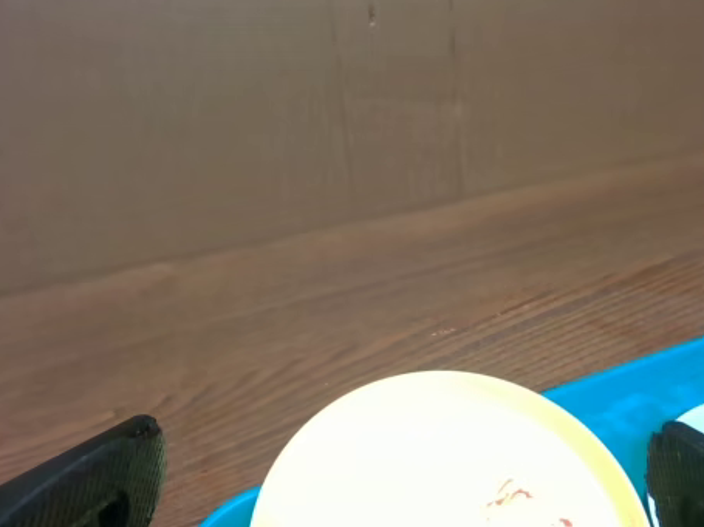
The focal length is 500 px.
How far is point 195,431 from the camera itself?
35.6cm

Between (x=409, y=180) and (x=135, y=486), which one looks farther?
(x=409, y=180)

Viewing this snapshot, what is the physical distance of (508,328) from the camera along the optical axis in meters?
0.407

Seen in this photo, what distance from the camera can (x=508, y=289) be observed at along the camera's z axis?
457 mm

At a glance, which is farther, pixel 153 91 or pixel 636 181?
pixel 636 181

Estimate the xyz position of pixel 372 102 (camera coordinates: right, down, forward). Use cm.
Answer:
(2.5, -19.2, 60.1)

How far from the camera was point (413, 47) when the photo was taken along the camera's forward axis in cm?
58.6

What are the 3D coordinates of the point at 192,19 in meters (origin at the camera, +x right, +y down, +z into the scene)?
(-0.160, -0.248, 0.529)

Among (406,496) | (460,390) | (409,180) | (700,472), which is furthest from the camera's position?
(409,180)

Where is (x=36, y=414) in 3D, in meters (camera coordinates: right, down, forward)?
(-0.235, 0.114, 0.401)

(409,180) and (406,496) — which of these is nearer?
(406,496)

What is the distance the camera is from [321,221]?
25.40 inches

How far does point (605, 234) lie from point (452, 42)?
0.290m

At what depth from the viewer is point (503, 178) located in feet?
2.233

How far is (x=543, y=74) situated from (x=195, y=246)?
0.491m

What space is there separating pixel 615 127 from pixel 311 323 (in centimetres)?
54.1

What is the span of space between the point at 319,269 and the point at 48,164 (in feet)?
0.979

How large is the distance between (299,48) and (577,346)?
424mm

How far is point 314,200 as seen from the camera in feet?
2.073

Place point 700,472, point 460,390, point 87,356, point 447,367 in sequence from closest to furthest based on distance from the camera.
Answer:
point 700,472 → point 460,390 → point 447,367 → point 87,356

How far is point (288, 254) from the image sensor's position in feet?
1.932

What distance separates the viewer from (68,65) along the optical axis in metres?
0.522
